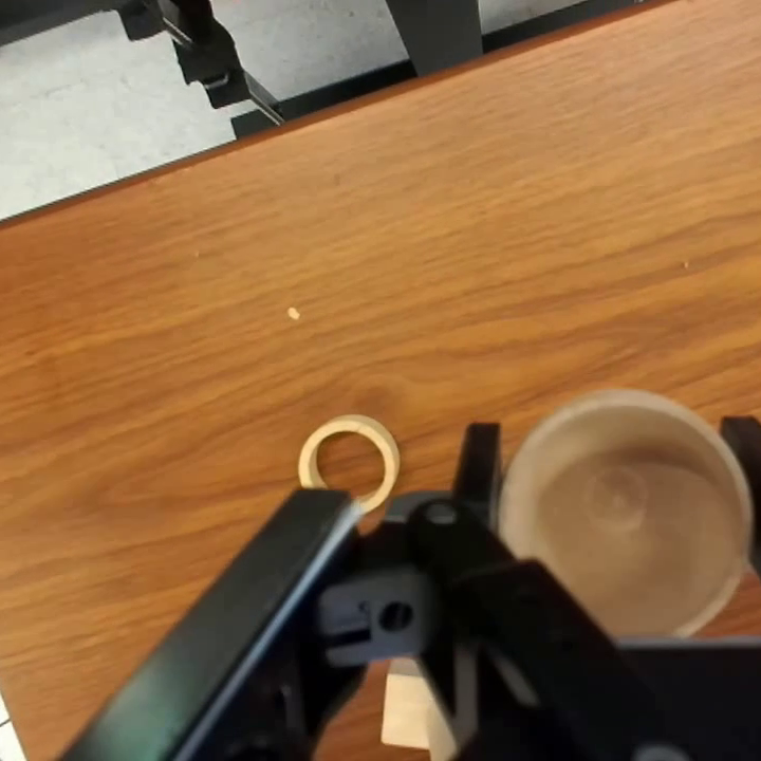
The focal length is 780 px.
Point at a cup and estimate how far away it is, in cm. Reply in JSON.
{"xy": [625, 495], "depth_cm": 17.2}
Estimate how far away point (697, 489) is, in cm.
16.0
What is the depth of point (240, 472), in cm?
33.4
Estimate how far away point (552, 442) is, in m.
0.16
